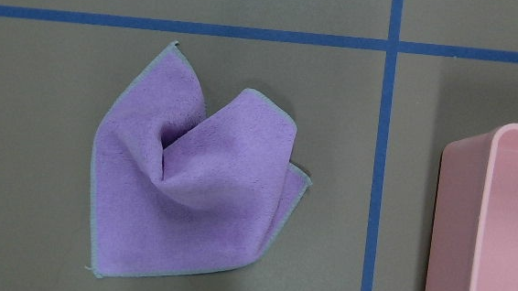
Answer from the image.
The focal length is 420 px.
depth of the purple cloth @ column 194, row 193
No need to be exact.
around 13 in
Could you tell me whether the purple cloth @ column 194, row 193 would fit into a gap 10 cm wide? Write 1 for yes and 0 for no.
0
